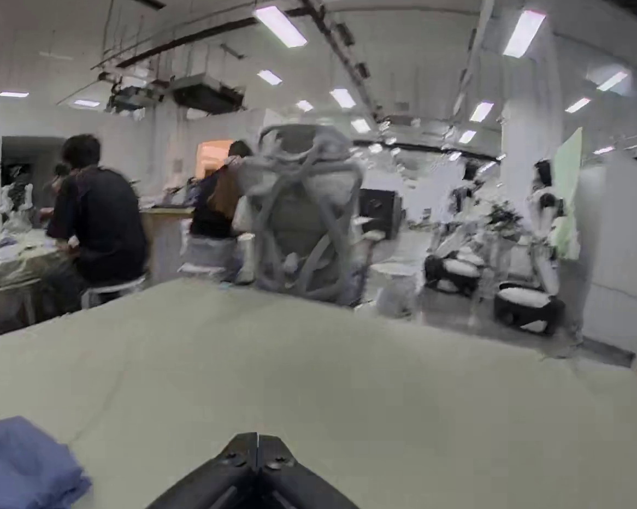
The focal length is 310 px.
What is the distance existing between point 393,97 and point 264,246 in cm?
725.3

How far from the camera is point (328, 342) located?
817mm

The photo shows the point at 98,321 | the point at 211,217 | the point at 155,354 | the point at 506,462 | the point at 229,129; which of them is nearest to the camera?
the point at 506,462

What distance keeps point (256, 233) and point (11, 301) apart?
1.346m

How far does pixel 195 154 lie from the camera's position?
22.541ft

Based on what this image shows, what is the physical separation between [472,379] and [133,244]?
145.3cm

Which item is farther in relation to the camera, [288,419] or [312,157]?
[312,157]

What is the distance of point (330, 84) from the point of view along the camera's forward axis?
6904 mm

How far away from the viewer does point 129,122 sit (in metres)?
6.202

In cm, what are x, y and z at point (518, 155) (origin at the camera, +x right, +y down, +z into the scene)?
(359.6, -184.3, 478.4)

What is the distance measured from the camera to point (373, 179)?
734.4 cm

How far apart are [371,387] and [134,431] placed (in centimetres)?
47.1

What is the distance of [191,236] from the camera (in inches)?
64.13

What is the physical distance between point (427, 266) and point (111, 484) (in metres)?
3.668

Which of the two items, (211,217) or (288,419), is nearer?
(288,419)

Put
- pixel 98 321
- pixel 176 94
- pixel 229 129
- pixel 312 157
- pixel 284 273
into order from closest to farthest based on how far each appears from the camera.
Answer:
pixel 98 321
pixel 312 157
pixel 284 273
pixel 176 94
pixel 229 129

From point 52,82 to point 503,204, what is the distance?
780.6 cm

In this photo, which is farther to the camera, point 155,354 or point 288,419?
point 155,354

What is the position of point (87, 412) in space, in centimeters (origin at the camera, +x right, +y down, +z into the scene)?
(-39.4, 26.5, 38.3)

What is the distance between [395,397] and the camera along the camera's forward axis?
1.919ft

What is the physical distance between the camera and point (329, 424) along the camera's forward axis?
484mm

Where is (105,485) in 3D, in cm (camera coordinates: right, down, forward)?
(-26.9, 29.7, 25.7)

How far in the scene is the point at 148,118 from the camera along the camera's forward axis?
262.22 inches
